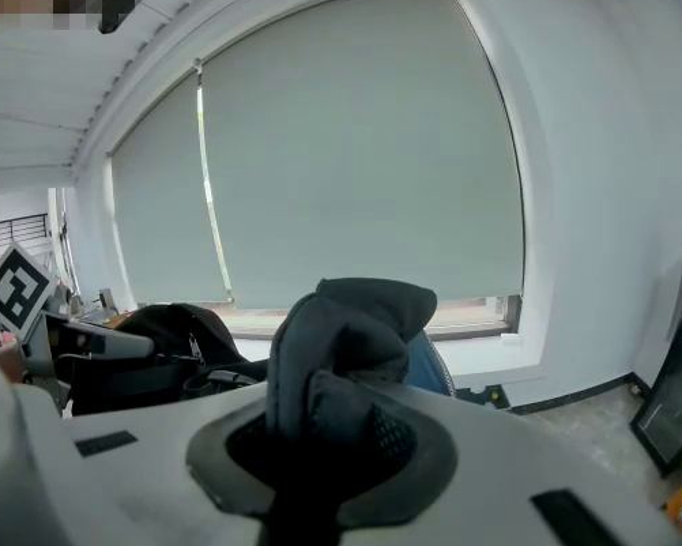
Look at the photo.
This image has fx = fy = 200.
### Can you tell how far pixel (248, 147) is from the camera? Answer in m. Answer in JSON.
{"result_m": 0.955}

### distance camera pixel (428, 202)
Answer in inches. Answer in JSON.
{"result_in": 33.1}

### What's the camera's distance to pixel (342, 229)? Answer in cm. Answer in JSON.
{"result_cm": 95.7}

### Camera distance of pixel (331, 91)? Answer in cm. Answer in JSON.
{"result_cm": 79.5}

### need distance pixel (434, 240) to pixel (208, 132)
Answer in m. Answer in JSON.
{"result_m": 1.436}

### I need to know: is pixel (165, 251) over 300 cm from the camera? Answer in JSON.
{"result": false}

